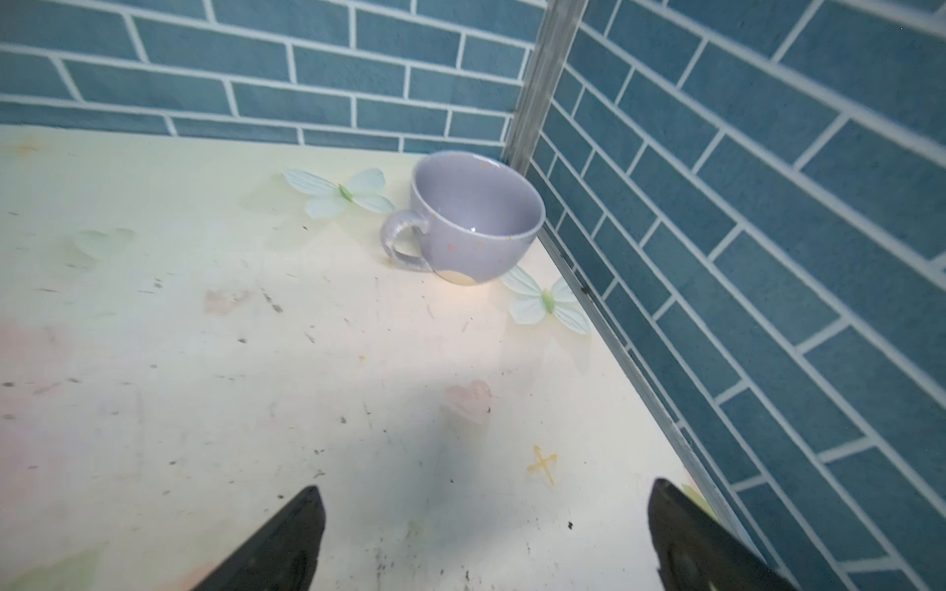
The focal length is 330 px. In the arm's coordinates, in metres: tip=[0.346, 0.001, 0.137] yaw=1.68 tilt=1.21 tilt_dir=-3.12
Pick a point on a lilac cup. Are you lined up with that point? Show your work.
Lilac cup: at (476, 219)
Going straight down, the gripper lands at: (424, 565)
Error right in the image: about 0.022 m
Error up in the image: about 0.281 m
Image right, in the arm's axes = (cos(yaw), sin(yaw)) = (cos(1.68), sin(1.68)) = (-0.109, 0.994)
Image up, in the arm's axes = (-sin(yaw), cos(yaw)) = (-0.994, -0.109)
Move = error right * image right + error up * image up = 0.022 * (-0.109, 0.994) + 0.281 * (-0.994, -0.109) = (-0.282, -0.009) m
Goal = tip + move = (0.346, 0.001) + (-0.282, -0.009) = (0.064, -0.008) m
Length of the move = sqrt((-0.282)^2 + (-0.009)^2) = 0.282 m
Lined up (within 0.02 m)? 0.282 >= 0.02, so no
